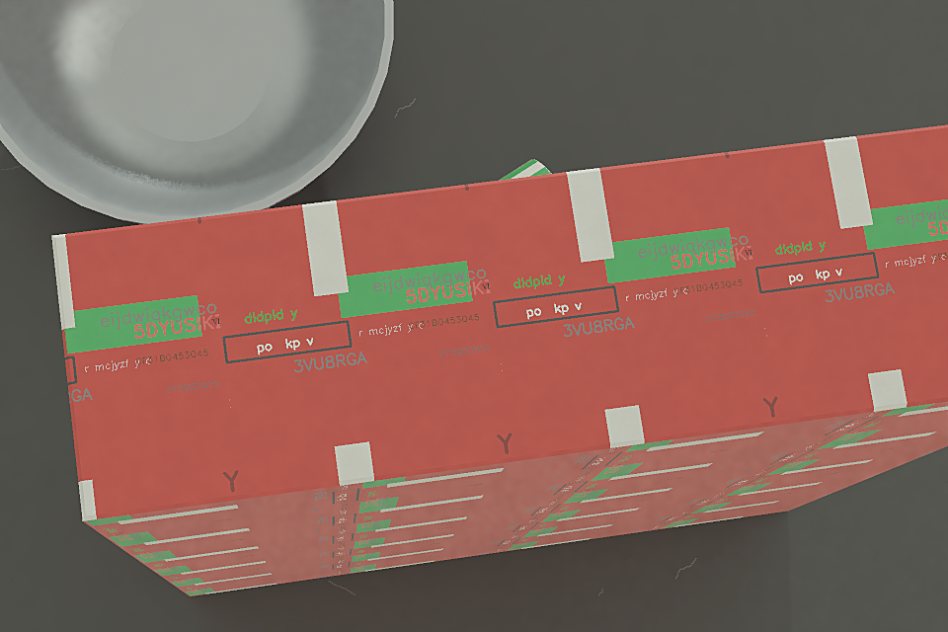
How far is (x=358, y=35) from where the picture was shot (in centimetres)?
64.9

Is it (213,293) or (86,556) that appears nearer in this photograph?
(213,293)

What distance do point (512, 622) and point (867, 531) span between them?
12.6 centimetres

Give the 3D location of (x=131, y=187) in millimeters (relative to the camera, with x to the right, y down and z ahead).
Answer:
(-115, -43, 644)

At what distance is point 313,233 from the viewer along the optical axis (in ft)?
1.235

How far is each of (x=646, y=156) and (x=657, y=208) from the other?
0.299m

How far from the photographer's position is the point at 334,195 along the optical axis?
0.667m

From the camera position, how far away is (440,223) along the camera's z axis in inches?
14.90

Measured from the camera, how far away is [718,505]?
57.7 cm

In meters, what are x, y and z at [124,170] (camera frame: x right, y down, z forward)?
(-0.118, -0.049, 0.651)

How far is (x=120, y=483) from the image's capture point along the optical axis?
0.364 metres

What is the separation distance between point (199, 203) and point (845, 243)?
1.005 ft

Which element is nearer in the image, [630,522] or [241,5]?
[630,522]

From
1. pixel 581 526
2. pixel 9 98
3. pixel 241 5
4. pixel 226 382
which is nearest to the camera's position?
pixel 226 382

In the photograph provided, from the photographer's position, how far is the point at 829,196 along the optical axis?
1.265 ft

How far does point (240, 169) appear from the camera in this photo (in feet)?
2.153

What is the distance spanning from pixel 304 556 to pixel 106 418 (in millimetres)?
177
